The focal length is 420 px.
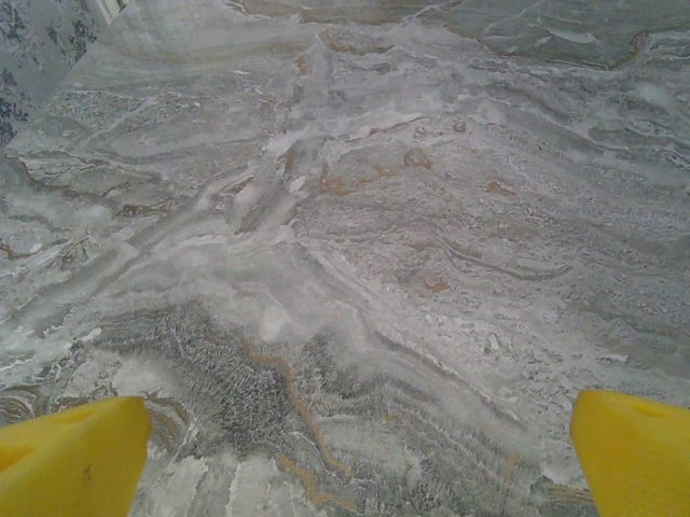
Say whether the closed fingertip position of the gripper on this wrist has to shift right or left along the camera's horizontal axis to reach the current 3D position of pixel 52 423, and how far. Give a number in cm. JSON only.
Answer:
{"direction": "left", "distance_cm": 5.6}

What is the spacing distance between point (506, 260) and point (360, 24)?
0.707 ft

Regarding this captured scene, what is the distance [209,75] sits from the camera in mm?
271

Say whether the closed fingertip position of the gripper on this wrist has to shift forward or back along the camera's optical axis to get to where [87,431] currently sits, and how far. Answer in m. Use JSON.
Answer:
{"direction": "back", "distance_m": 0.018}

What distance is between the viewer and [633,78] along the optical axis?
241 mm

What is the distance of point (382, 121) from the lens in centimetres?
23.3

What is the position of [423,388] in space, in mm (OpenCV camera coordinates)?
(25, 45, 146)

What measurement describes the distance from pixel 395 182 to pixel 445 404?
10.7 centimetres

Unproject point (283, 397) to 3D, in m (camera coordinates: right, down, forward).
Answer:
(-0.023, 0.048, 0.147)

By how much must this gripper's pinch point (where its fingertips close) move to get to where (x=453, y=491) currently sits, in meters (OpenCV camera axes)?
(0.030, 0.035, 0.034)

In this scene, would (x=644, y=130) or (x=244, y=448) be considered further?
(x=644, y=130)

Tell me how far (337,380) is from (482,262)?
7.6 cm

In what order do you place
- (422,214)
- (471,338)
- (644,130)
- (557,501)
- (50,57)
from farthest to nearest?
1. (50,57)
2. (644,130)
3. (422,214)
4. (471,338)
5. (557,501)

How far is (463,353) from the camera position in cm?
15.2

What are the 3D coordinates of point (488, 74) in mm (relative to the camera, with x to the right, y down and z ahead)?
(83, -110, 252)

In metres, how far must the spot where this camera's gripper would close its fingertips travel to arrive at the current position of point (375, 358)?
0.061

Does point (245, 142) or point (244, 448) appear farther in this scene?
point (245, 142)

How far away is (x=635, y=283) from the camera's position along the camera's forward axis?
6.46 inches

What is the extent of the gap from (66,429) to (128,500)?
0.96 inches

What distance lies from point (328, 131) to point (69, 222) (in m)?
0.137

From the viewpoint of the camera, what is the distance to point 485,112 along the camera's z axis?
0.759 ft

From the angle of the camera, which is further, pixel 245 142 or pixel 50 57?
pixel 50 57

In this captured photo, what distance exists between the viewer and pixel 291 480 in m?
0.132

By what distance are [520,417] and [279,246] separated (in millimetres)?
115

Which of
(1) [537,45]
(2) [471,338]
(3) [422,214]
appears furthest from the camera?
(1) [537,45]

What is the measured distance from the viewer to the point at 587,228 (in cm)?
18.1

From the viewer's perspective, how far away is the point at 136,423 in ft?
0.296
